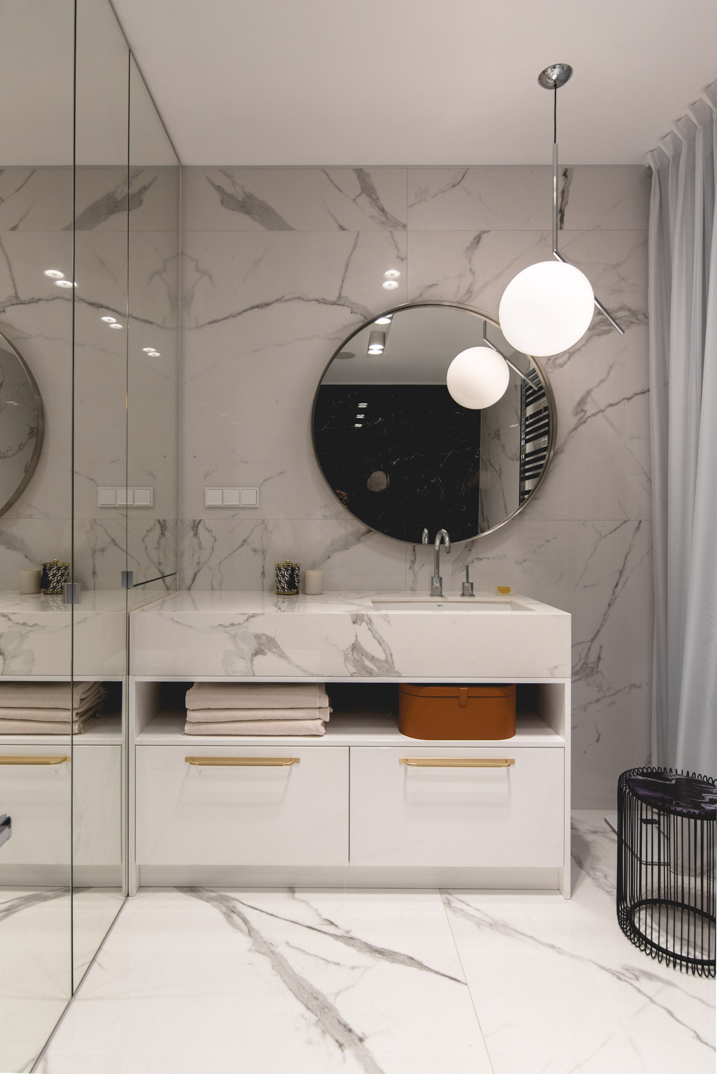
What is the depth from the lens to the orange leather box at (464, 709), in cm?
183.3
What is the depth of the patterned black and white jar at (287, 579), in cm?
223.6
